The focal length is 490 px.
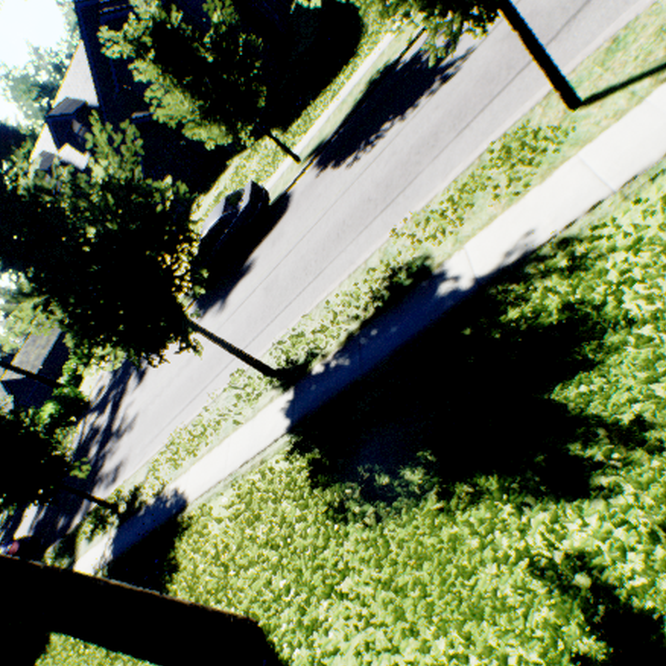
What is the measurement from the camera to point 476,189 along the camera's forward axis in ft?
27.6

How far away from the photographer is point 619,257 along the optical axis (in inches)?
216

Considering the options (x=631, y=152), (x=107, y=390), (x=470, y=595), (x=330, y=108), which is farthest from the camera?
(x=107, y=390)

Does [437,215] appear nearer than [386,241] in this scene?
Yes

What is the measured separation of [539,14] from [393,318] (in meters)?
6.82

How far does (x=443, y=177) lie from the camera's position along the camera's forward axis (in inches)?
387

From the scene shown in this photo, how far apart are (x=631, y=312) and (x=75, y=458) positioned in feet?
88.8

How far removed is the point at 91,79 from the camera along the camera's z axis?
35232 millimetres

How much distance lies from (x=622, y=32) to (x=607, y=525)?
7.25m

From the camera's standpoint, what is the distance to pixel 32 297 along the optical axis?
8121 mm

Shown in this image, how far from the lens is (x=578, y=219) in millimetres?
6304

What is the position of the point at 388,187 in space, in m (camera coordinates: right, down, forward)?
(1.19, -3.19, 11.54)

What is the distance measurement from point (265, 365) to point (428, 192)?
4.80 meters

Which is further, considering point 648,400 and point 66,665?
point 66,665

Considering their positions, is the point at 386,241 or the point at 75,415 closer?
the point at 386,241

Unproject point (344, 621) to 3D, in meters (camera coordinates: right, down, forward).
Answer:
(0.12, 3.13, 4.97)

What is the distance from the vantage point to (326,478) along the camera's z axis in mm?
7051

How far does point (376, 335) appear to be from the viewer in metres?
8.31

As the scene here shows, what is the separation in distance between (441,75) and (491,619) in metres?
12.3

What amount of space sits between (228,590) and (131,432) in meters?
12.8

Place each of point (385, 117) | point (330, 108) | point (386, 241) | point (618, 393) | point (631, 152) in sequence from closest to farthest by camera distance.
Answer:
point (618, 393)
point (631, 152)
point (386, 241)
point (385, 117)
point (330, 108)

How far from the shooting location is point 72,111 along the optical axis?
111ft

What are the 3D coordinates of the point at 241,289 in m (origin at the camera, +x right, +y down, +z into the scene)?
(-3.19, -1.41, 16.63)
